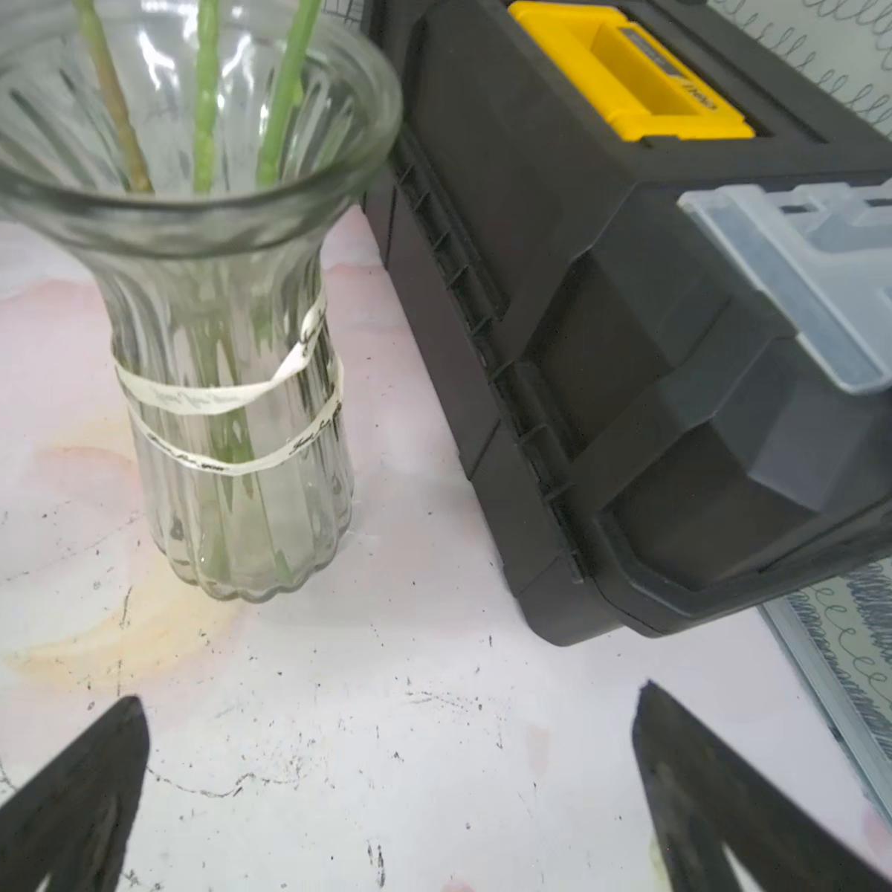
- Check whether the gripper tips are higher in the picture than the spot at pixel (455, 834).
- yep
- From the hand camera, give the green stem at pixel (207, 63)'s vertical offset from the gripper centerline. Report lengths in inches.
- up: 4.4 inches
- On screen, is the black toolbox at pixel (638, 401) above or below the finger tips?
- above
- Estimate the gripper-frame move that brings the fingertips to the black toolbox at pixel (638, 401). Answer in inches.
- right: 3.1 inches, up: 1.1 inches, forward: 3.2 inches
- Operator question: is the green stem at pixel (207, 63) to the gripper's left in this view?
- yep
